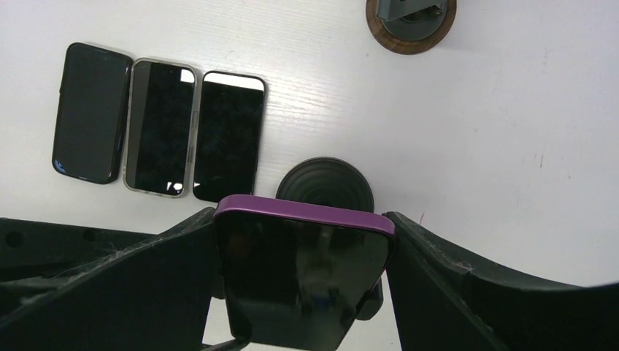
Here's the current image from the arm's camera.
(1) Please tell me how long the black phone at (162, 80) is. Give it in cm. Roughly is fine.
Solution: approximately 15 cm
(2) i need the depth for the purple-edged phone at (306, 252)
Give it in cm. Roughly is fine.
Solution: approximately 12 cm
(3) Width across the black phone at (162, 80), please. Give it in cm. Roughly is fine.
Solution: approximately 7 cm
